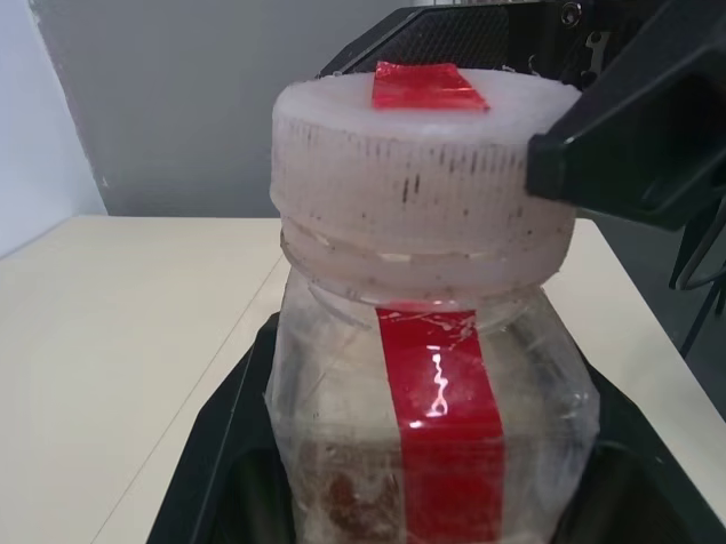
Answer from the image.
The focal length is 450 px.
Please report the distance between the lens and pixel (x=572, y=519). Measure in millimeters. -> 64
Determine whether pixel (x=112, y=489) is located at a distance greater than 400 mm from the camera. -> no
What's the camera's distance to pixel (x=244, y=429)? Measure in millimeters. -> 61
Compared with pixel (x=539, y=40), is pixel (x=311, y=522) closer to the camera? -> yes
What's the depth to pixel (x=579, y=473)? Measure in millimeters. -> 61
